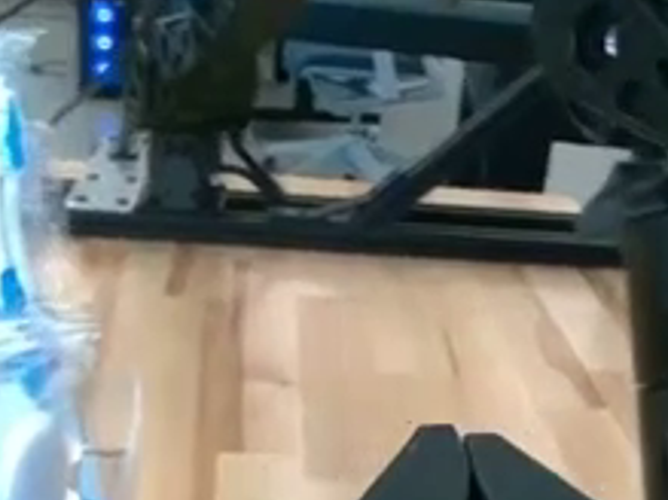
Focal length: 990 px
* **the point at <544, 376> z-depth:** 64.4cm
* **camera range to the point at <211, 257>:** 76.9cm
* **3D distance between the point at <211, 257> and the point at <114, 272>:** 8.2cm
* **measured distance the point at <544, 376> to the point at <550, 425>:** 6.8cm
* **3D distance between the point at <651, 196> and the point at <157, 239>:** 56.4cm
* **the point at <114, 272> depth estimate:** 71.9cm
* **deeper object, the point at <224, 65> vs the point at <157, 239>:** the point at <157, 239>
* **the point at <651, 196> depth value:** 25.6cm
